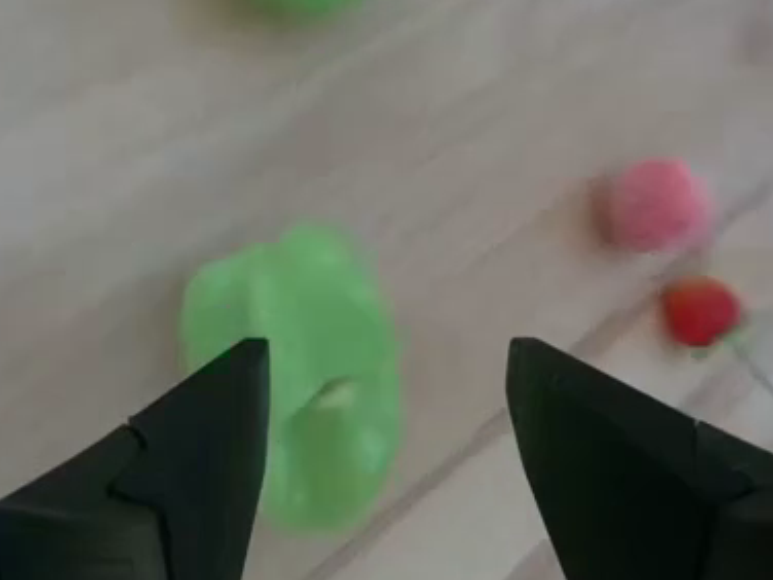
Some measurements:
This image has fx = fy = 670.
Which side of the fingers is the small strawberry at (702, 303) on, and how far over? It's 12.2 centimetres to the right.
Still short of the small strawberry at (702, 303) after the jaws advance 18 centimetres straight ahead? No.
